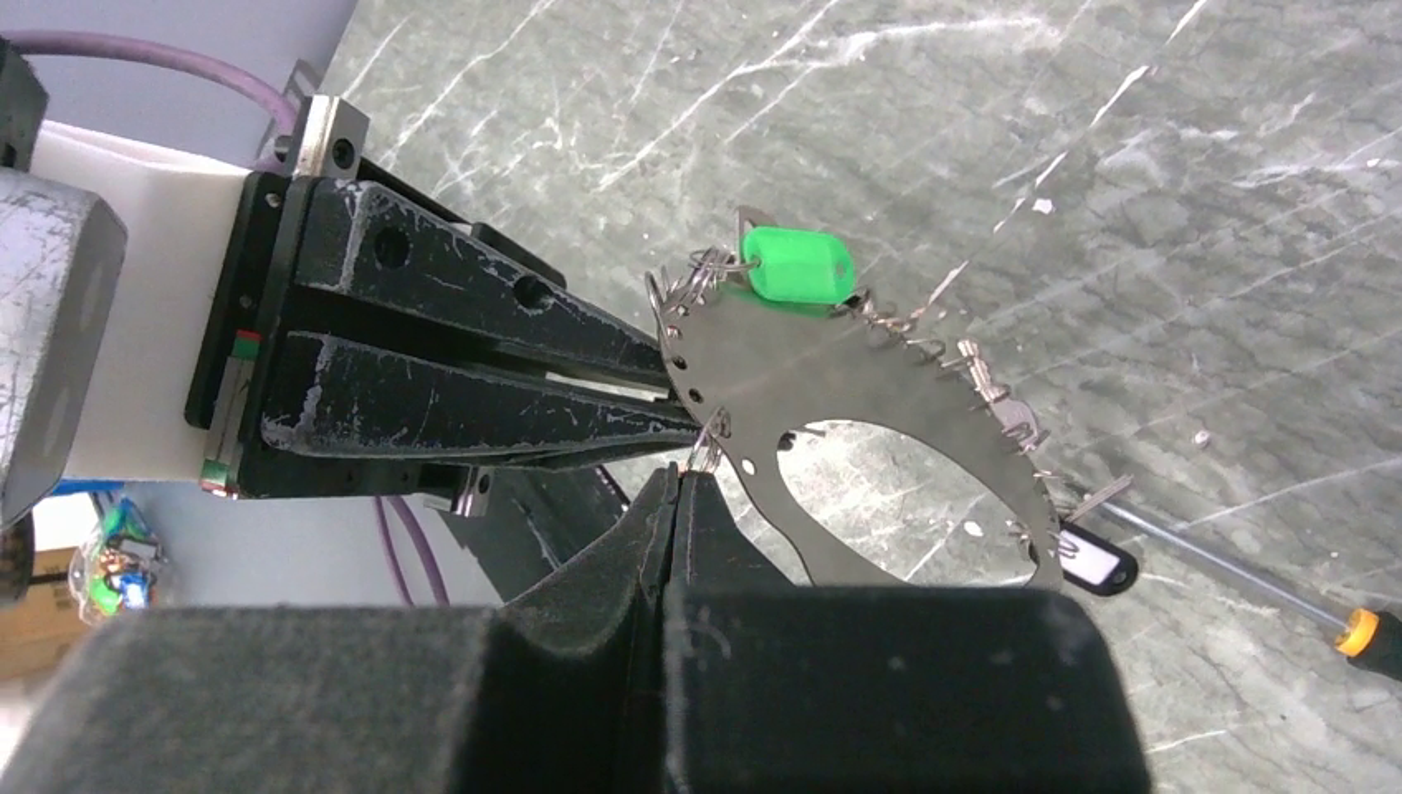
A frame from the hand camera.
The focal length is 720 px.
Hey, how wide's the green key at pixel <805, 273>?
16 mm.
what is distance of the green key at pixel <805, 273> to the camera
163 mm.
